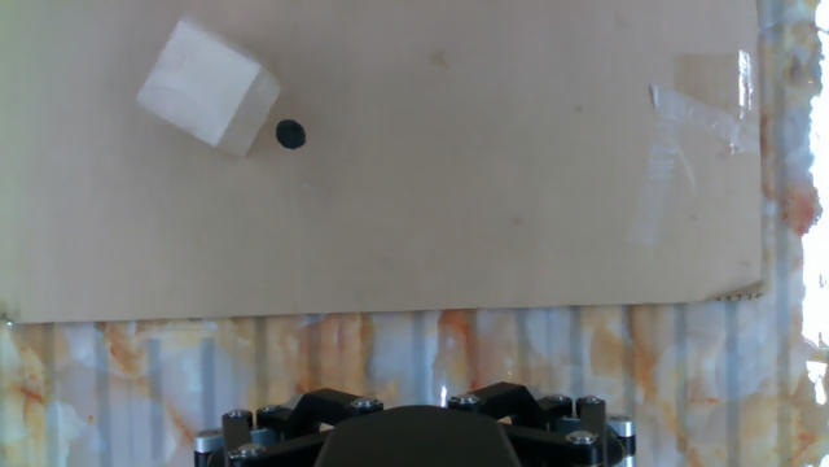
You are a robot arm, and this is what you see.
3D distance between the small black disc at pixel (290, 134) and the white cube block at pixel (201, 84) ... 0.07 metres
